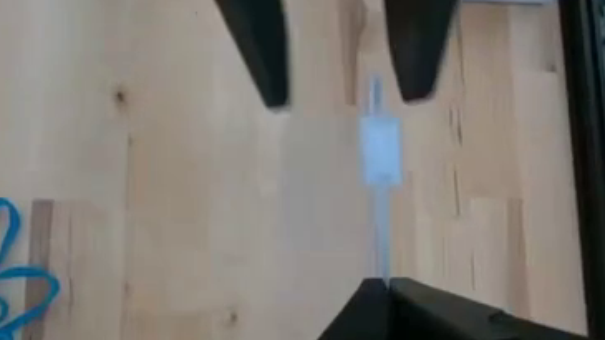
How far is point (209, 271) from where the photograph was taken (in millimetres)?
292

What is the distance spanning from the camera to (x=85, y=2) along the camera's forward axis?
0.304 meters

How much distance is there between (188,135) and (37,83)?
0.079 metres

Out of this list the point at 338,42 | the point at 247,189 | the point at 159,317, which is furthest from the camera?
the point at 338,42

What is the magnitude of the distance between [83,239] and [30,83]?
85mm

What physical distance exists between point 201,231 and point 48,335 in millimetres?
89

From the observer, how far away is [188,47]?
0.317 m

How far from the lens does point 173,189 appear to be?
0.296 meters

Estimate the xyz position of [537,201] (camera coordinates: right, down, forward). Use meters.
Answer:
(0.170, 0.023, 0.376)

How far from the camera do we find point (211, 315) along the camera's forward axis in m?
0.287

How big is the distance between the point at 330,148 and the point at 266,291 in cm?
9.5

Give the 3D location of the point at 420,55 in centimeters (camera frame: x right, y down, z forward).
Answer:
(2.8, -2.6, 12.6)

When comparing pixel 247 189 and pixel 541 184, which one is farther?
pixel 541 184

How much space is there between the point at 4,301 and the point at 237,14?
0.694 ft

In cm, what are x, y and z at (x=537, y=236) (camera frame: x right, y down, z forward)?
(16.7, 4.7, 36.9)

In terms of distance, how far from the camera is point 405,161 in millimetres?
347

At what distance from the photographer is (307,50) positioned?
34.2cm

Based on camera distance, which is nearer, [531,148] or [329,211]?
[329,211]

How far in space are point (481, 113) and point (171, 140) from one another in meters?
0.214

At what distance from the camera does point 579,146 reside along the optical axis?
393 millimetres

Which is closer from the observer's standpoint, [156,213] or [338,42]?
[156,213]

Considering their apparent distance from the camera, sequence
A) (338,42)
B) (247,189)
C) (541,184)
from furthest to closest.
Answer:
(541,184) → (338,42) → (247,189)

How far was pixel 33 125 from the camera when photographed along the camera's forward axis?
0.923 feet
